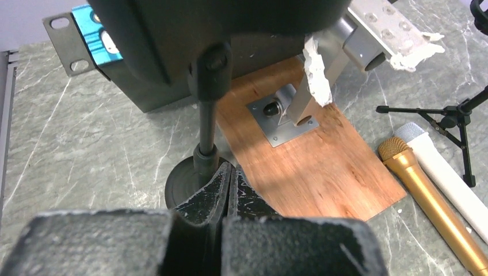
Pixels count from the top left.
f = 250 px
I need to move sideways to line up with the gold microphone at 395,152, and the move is 25.3 centimeters right.
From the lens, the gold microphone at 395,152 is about 40.2 centimeters away.
